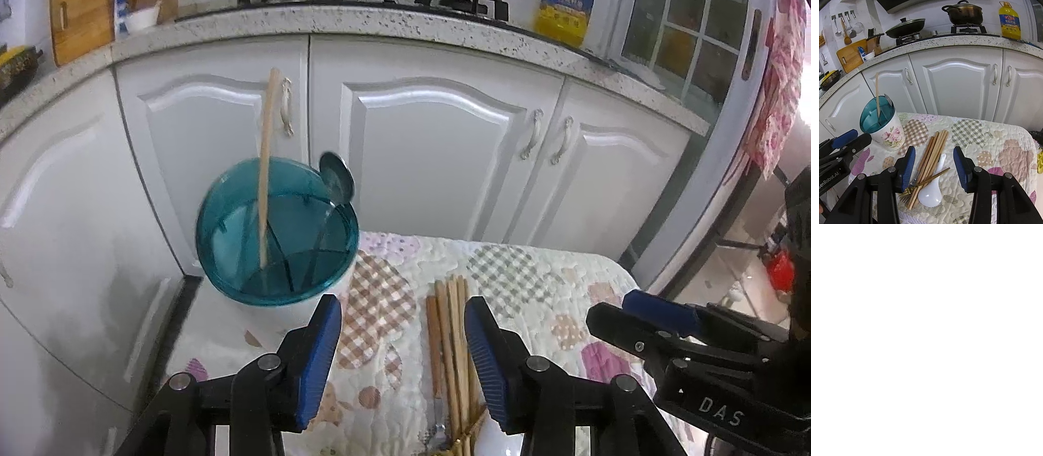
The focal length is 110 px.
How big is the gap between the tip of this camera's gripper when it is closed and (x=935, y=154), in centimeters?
15.6

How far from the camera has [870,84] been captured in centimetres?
71.1

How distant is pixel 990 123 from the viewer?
29.9cm

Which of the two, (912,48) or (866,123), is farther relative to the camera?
(912,48)

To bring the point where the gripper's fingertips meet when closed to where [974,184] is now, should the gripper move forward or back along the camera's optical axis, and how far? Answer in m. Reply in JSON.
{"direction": "back", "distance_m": 0.064}

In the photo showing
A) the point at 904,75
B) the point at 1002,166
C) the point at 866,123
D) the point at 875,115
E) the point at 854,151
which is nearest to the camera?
the point at 854,151

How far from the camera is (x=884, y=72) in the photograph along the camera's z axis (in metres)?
0.60

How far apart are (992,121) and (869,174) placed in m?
0.69

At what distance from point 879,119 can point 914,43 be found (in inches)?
14.09

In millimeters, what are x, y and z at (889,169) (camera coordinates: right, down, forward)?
(-35, 47, 73)

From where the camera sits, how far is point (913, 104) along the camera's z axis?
2.370 ft

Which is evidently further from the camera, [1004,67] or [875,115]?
[1004,67]

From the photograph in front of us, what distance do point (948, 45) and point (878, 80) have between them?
0.53 meters

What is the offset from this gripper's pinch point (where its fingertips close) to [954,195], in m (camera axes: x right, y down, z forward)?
(0.048, 0.135, 0.054)

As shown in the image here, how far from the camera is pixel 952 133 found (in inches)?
12.30

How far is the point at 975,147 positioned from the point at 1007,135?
11.2cm

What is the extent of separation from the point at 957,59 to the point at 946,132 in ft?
1.07

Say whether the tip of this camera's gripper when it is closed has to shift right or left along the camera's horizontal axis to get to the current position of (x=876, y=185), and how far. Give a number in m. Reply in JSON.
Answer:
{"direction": "left", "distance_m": 0.046}

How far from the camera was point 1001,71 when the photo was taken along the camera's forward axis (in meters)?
0.38

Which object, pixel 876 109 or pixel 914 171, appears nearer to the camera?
pixel 914 171

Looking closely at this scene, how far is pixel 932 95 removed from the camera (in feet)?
2.03

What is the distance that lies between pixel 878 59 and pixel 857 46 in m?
0.63

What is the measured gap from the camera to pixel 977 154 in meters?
0.24

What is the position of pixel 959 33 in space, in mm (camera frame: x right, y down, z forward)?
(184, -534, 547)

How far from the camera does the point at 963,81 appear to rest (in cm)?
48.9

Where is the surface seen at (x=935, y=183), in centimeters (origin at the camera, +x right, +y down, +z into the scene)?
(1.0, 16.7, 20.6)

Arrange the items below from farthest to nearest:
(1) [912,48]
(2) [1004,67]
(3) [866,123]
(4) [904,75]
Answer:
1. (4) [904,75]
2. (1) [912,48]
3. (2) [1004,67]
4. (3) [866,123]
